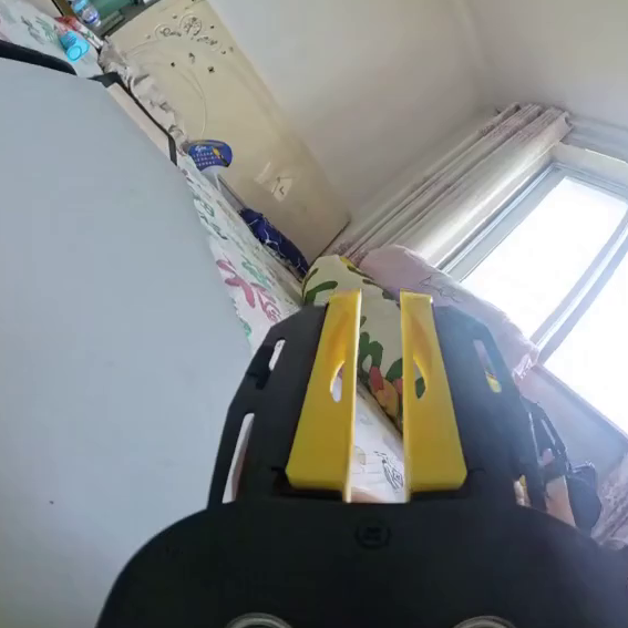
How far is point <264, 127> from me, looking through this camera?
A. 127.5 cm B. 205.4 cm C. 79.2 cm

B

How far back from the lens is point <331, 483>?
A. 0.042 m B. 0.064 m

B

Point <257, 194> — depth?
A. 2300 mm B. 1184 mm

A

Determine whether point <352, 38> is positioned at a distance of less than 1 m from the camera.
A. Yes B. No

B

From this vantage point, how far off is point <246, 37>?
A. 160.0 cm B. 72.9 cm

A

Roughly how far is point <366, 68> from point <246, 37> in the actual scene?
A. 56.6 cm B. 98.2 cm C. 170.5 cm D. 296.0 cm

B

